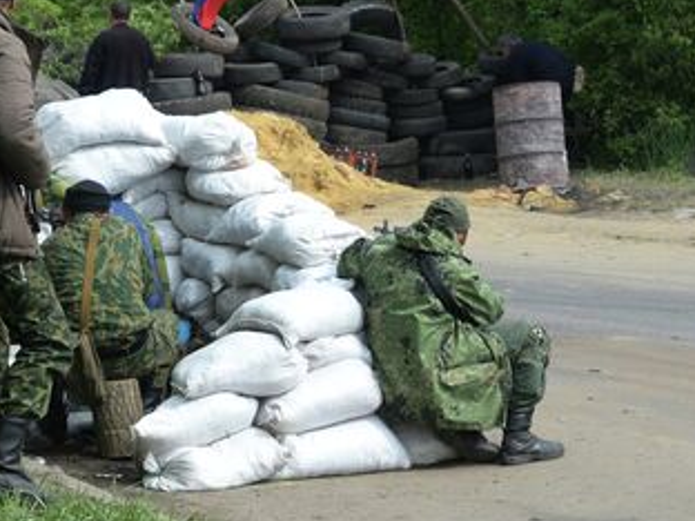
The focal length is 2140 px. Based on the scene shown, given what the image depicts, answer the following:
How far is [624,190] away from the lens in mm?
20555

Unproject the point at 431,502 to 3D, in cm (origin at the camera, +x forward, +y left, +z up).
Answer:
(882, -34, -99)

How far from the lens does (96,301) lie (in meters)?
9.49

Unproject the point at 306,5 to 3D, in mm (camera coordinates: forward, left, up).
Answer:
(25293, 487, 3016)

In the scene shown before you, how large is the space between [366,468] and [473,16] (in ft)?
53.3

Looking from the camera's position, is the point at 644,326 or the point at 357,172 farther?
the point at 357,172

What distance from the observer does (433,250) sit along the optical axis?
9.51 m

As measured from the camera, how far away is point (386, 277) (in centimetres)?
967

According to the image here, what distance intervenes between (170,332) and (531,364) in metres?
1.70

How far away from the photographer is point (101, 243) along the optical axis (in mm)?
9490

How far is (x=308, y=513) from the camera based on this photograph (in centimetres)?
863

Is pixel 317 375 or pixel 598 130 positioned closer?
pixel 317 375

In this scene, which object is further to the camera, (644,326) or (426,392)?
(644,326)

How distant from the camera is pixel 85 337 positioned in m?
9.43

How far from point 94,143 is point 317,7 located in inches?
467

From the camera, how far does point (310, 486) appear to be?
9141 mm

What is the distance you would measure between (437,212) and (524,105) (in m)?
11.8

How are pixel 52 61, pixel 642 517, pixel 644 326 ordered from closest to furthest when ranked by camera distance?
pixel 642 517 → pixel 644 326 → pixel 52 61

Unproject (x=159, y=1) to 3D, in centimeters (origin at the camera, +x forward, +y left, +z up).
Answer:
(2563, 226, 312)

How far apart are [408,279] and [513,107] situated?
473 inches

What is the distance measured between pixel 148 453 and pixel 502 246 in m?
8.38

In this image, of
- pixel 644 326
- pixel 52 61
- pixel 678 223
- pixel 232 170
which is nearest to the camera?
pixel 232 170

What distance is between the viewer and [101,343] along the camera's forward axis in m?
9.50
